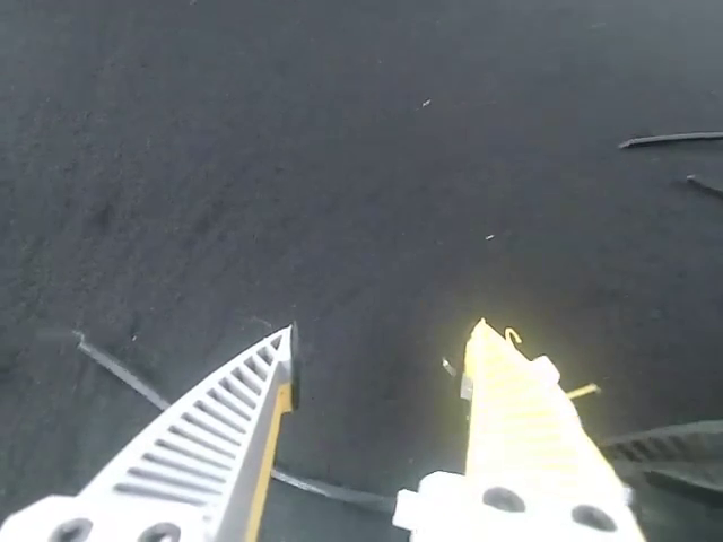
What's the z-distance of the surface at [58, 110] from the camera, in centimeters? 24.1 centimeters.
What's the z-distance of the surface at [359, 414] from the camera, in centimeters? 19.1 centimeters.
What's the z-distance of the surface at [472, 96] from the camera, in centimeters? 27.5 centimeters.
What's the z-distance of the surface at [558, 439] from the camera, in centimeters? 7.9 centimeters.
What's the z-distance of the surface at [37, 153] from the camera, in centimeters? 22.9 centimeters.
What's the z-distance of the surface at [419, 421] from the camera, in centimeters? 19.2 centimeters.
